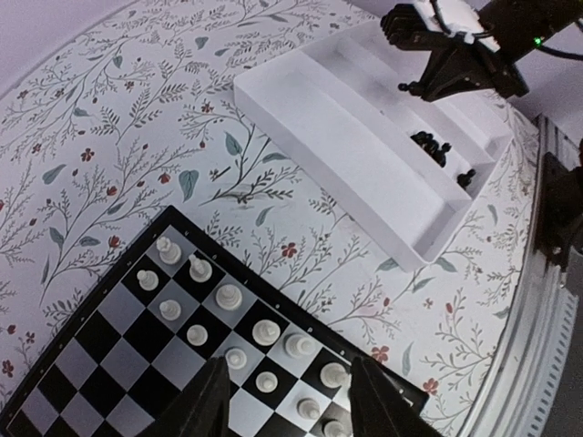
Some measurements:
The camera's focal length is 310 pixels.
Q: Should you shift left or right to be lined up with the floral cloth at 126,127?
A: left
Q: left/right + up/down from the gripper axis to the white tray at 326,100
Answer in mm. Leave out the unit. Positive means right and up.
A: (+43, +59)
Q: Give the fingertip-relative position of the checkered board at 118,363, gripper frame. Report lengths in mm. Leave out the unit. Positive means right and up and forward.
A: (-132, -102, +65)
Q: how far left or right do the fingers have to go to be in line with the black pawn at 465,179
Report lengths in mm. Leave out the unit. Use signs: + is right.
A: +197
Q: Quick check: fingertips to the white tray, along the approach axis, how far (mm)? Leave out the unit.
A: 308
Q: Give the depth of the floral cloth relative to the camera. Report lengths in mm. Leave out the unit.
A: 300
